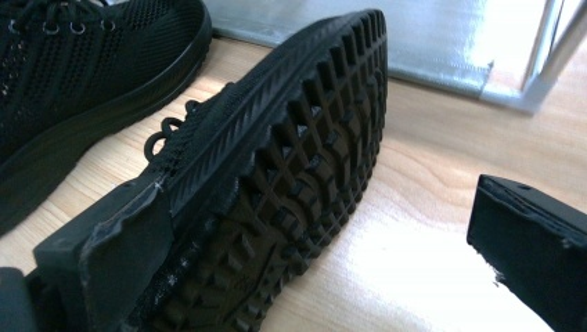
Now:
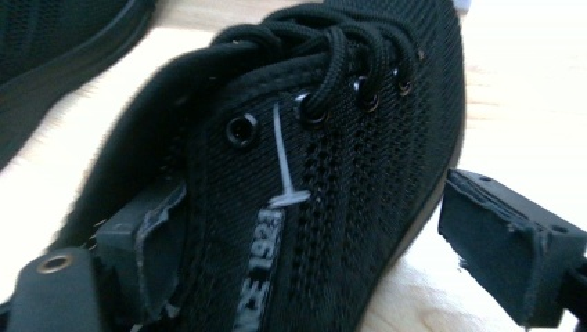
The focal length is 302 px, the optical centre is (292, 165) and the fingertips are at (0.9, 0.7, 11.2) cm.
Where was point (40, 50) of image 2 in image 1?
[91, 96]
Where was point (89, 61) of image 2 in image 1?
[135, 107]
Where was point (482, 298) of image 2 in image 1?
out of view
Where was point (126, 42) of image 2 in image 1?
[173, 90]
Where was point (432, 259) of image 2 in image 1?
out of view
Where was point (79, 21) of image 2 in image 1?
[135, 68]
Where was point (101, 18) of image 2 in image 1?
[154, 67]
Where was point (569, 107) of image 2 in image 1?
out of view
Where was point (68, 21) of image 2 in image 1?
[124, 67]
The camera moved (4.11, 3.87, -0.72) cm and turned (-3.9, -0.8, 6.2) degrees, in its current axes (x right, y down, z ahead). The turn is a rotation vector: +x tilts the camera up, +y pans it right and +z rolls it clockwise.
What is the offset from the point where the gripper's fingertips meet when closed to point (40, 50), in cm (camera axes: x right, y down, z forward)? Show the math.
Match in image 1: (91, 96)
Lens distortion: small
Corrected for the turn = (91, 96) rotated by (3.9, 0.8, -6.2) degrees = (87, 97)
Disparity in x = 87 − 40 = 47 px
Pixels from centre = 87 − 292 = -205 px
Depth = (focal length × move right − pixels from centre × move ahead) / disparity = (302 × 4.11 − (-205) × (-0.72)) / 47 = (1241.22 − 147.6) / 47 = 1093.62 / 47 = 23.3 cm
Right of the camera ≈ -19.7 cm
Down from the camera ≈ -9.0 cm
Offset = (right, down, depth) − fingertips = (-19.7, -9.0, 23.3) − (0.9, 0.7, 11.2) = (-20.6, -9.7, 12.1) cm
Between the fingers? no
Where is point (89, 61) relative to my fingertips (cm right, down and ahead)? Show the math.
Match in image 1: (135, 107)
Lens distortion: small
Corrected for the turn = (135, 107) rotated by (3.9, 0.8, -6.2) degrees = (132, 103)
Disparity in x = 132 − 89 = 43 px
Pixels from centre = 132 − 292 = -160 px
Depth = (focal length × move right − pixels from centre × move ahead) / disparity = (302 × 4.11 − (-160) × (-0.72)) / 43 = (1241.22 − 115.2) / 43 = 1126.02 / 43 = 26.2 cm
Right of the camera ≈ -17.8 cm
Down from the camera ≈ -9.2 cm
Offset = (right, down, depth) − fingertips = (-17.8, -9.2, 26.2) − (0.9, 0.7, 11.2) = (-18.7, -9.9, 15.0) cm
Between the fingers? no
